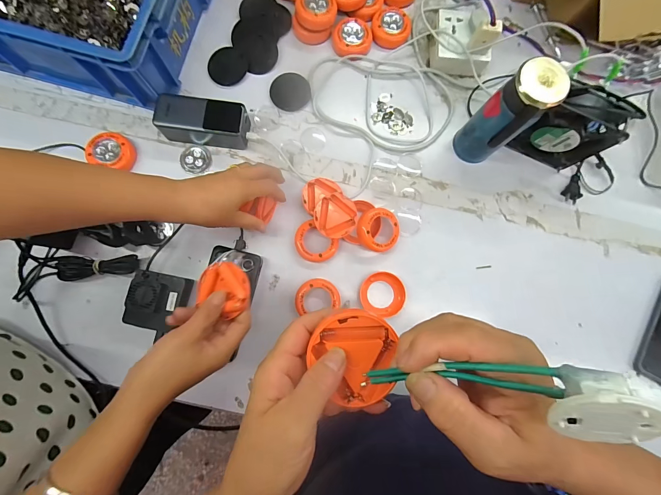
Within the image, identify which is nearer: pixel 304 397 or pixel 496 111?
pixel 304 397

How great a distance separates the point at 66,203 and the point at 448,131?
0.527m

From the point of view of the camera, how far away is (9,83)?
502mm

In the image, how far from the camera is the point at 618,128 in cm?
41.9

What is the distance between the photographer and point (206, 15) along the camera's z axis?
52.6 cm

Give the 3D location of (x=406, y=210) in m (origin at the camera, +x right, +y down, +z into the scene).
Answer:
(0.123, -0.060, 0.505)

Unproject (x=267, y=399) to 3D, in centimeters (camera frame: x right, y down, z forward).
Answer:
(-4.1, 9.8, 20.2)

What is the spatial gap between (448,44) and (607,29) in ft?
0.920

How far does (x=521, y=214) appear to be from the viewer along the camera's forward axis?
512 millimetres

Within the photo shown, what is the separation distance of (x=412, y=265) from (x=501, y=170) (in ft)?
0.739

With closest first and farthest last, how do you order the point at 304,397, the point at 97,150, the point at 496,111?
the point at 304,397
the point at 496,111
the point at 97,150

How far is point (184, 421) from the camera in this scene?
415 millimetres

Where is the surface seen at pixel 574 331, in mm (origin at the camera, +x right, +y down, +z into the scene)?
(379, 131, 494)

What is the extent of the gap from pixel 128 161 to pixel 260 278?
11.07 inches

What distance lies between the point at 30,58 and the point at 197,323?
20.28 inches

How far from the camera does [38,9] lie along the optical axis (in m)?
0.438

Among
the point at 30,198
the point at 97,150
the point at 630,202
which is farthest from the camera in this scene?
the point at 630,202

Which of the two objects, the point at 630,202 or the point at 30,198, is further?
the point at 630,202

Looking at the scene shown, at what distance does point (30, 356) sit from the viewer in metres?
0.393

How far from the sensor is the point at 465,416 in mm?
162

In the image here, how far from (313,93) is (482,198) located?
32.9cm

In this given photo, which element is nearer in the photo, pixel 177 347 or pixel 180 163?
pixel 177 347

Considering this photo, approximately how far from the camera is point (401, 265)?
49.3cm
